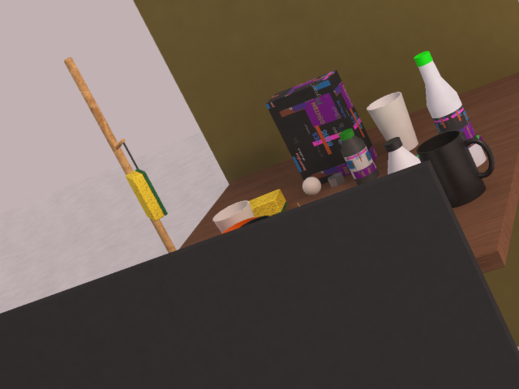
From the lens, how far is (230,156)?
2836mm

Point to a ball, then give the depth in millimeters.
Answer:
[311,185], 2389 millimeters

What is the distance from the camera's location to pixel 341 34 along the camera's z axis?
2623 millimetres

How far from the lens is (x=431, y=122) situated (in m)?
2.499

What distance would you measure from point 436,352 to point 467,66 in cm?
111.5

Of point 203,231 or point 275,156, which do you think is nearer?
point 203,231

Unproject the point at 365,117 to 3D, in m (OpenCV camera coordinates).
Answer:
(0.252, -0.183, 2.690)

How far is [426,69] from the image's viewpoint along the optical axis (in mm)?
2053

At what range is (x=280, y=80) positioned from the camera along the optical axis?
8.902 feet

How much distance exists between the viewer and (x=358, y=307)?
161.2 centimetres

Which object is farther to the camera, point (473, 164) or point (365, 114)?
point (365, 114)

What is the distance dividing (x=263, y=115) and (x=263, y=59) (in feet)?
0.469

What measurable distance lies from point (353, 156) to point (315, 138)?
0.475 feet

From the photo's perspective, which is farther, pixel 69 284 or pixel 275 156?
pixel 69 284

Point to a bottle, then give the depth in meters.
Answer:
[358,157], 2.299 meters

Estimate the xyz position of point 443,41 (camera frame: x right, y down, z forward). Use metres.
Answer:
(0.417, -0.347, 2.562)

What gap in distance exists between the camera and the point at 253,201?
2441 mm

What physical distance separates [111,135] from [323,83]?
0.531m

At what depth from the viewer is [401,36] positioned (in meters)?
2.585
